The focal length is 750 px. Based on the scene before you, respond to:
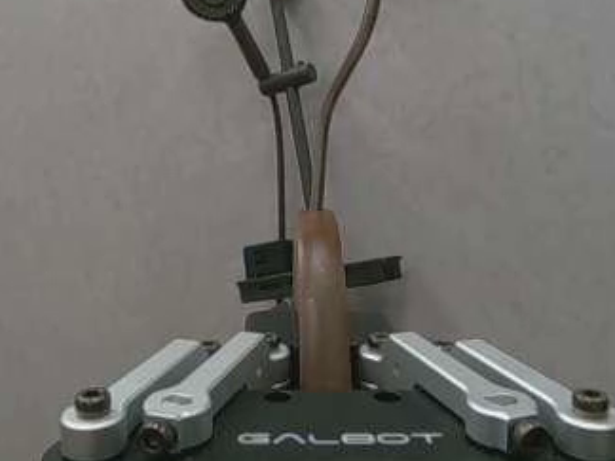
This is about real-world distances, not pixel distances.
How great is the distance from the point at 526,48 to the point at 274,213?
55.6 centimetres

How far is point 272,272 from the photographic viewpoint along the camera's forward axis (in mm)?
1319

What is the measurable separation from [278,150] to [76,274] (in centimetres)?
61.8

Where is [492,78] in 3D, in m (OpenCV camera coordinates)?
(0.308, -0.254, 1.230)

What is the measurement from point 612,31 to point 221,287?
0.860 m

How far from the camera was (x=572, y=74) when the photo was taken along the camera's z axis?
1169 mm

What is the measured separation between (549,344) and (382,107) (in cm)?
48.5

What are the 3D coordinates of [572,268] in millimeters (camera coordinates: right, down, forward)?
(414, 57, 1191)

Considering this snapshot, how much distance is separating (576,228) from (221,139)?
69.8cm

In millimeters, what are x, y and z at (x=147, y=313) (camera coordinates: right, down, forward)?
(-346, 177, 1612)

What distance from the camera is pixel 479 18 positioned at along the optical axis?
123.4cm

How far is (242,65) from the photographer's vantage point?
1.467 meters

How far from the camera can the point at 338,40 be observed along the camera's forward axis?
4.362ft

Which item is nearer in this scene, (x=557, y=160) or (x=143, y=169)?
(x=557, y=160)

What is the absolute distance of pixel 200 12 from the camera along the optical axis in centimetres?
126.6

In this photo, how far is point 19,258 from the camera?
180.1cm

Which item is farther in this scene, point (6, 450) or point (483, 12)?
point (6, 450)

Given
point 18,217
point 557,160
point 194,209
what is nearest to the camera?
point 557,160

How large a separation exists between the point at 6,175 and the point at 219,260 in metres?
0.673

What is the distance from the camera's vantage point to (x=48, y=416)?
5.785 feet

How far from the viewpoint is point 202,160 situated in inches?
59.95

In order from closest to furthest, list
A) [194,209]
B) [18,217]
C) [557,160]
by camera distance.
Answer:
[557,160]
[194,209]
[18,217]
